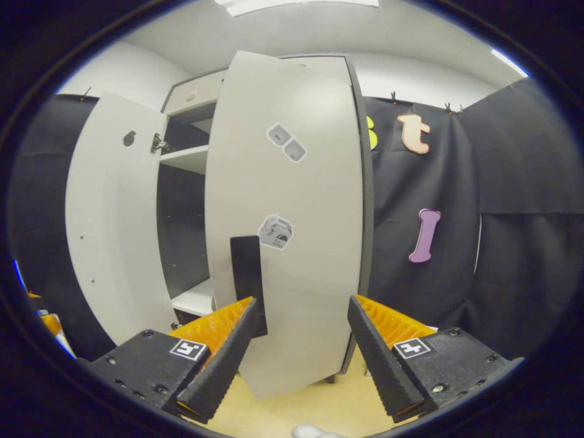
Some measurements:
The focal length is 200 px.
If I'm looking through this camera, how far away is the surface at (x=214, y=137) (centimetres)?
23.6

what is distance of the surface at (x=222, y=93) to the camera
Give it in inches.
9.1

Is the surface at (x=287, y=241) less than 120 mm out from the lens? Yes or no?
no

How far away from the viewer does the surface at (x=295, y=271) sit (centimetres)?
29.7

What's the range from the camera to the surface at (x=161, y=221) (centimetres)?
42.9

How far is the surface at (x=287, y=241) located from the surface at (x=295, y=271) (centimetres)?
5.7

